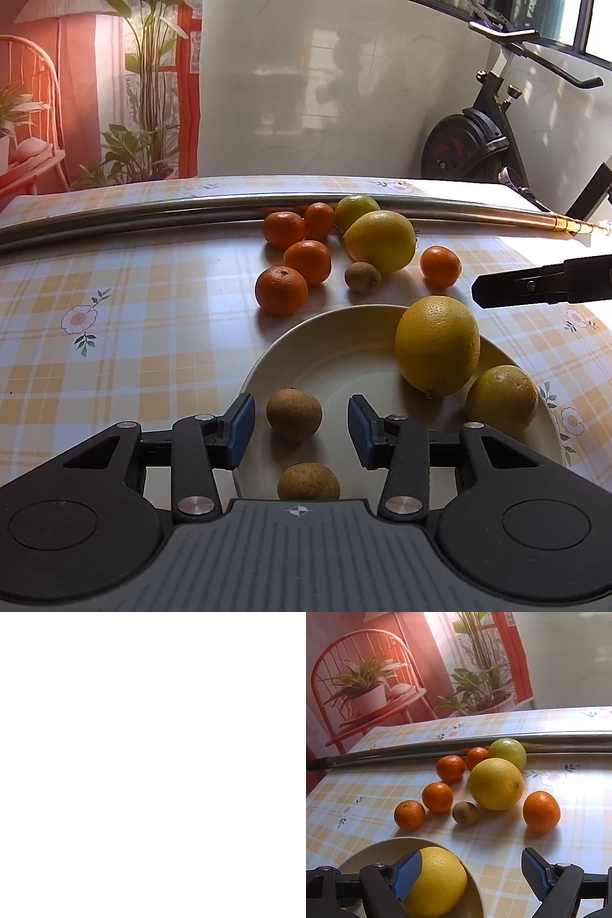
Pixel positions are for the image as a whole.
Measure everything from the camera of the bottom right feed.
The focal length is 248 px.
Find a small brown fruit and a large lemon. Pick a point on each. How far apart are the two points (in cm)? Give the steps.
Small brown fruit: at (465, 813), depth ≈ 25.6 cm
Large lemon: at (495, 783), depth ≈ 23.9 cm
Difference across the image ≈ 4.2 cm
Depth difference = 25.6 − 23.9 = 1.7 cm
Total distance = √(difference across the image² + depth difference²) = √(4.2² + 1.7²) = 4.5 cm
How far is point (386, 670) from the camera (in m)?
0.818
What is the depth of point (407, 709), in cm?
93.4
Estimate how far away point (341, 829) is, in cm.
33.9
